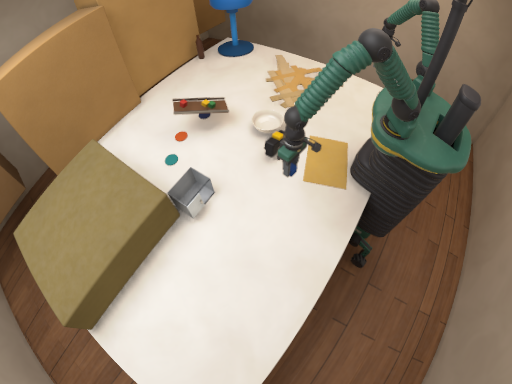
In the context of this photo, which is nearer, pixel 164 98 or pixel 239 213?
pixel 239 213

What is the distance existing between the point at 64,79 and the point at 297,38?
2.927 meters

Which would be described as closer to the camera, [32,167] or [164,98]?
[164,98]

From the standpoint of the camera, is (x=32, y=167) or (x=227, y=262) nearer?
(x=227, y=262)

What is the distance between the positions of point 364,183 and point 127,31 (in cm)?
183.8

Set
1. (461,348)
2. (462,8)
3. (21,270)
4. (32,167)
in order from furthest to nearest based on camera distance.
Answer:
(32,167), (21,270), (461,348), (462,8)

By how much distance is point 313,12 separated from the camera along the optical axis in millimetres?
2502

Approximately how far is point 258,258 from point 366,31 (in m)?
0.968

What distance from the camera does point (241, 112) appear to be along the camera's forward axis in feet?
5.212

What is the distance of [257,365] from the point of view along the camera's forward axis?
85.8 centimetres

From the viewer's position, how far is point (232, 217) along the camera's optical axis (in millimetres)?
1209

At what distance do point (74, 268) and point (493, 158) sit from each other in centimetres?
350.3

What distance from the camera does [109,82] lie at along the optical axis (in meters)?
1.375

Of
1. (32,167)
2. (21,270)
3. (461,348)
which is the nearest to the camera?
(461,348)

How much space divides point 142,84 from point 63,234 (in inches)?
52.15

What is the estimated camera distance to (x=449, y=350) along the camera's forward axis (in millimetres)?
1187

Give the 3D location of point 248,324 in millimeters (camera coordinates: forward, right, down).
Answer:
(951, -32, 560)

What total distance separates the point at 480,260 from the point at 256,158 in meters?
2.017

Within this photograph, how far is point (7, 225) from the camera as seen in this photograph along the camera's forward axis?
79.14 inches

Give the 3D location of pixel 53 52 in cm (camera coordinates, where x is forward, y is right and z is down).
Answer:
(91.3, -114.0, -78.5)

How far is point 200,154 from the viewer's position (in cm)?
141.8

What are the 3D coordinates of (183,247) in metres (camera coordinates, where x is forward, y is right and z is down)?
(1.136, -0.346, 0.265)

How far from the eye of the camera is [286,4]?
102.09 inches
